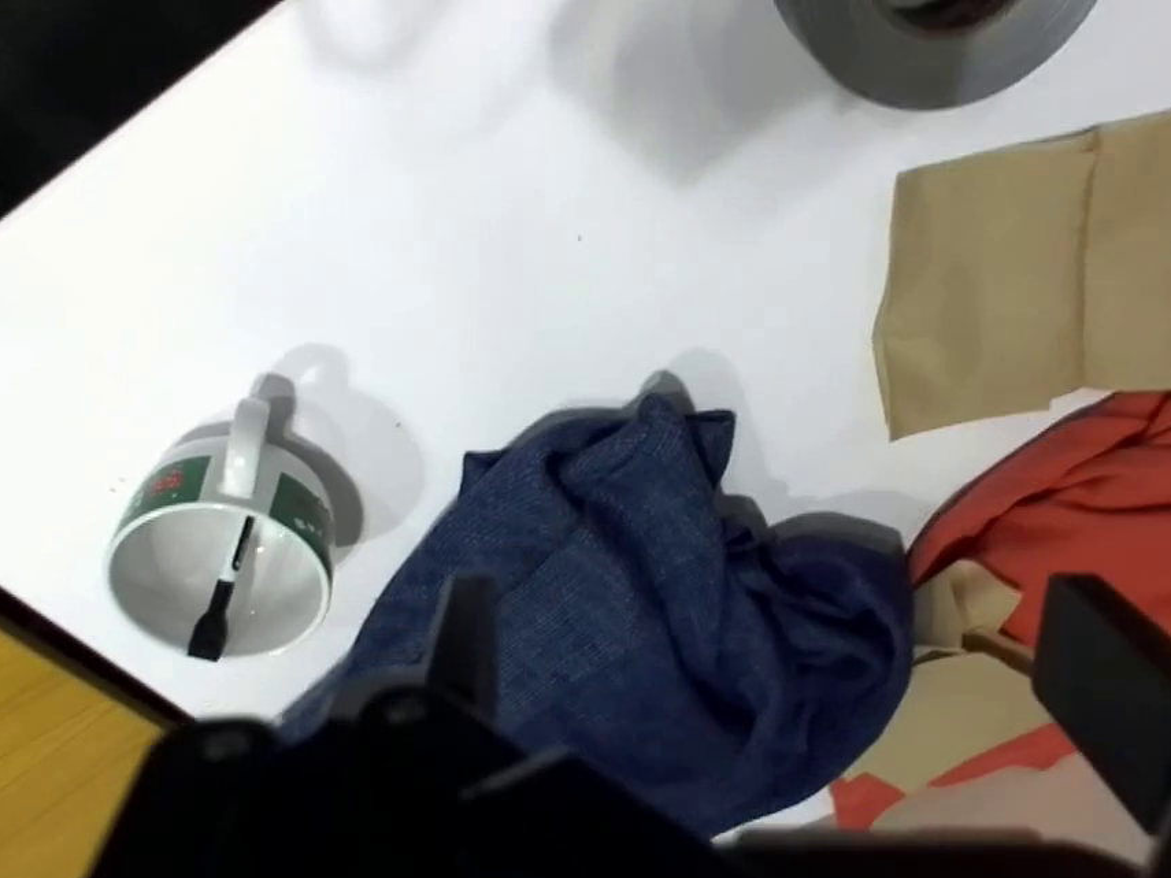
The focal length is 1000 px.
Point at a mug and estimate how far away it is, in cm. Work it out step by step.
Location: (163, 570)
Opposite edges: (109, 569), (329, 493)
Span in pixels = √((329 - 109)² + (569 - 493)²) = 233 px
Actual span ≈ 12.7 cm
Depth = focal length · actual span / span in pixels = 1000 · 12.7 / 233 = 54.5 cm
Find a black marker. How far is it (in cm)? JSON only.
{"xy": [212, 622], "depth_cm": 60.5}
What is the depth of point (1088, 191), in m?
0.566
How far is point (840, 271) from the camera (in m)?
0.577
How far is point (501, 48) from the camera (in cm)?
48.1
